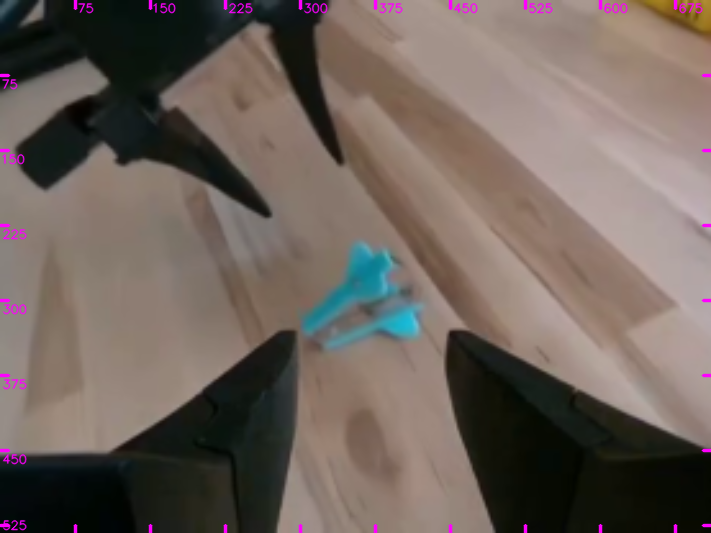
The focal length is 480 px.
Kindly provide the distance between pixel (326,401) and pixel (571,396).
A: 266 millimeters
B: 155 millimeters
B
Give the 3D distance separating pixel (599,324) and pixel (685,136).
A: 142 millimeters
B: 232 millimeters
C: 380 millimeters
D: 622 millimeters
A
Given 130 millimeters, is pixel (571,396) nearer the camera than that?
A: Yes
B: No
A
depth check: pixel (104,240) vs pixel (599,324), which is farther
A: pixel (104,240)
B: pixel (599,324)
A
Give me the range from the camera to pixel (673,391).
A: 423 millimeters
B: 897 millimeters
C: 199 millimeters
C
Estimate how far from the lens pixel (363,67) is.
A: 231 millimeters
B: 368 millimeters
B
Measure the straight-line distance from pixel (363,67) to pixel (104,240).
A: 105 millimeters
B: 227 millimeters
B
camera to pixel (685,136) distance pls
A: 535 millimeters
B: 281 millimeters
B
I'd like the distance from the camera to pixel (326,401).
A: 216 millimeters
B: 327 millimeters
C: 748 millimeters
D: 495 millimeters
A
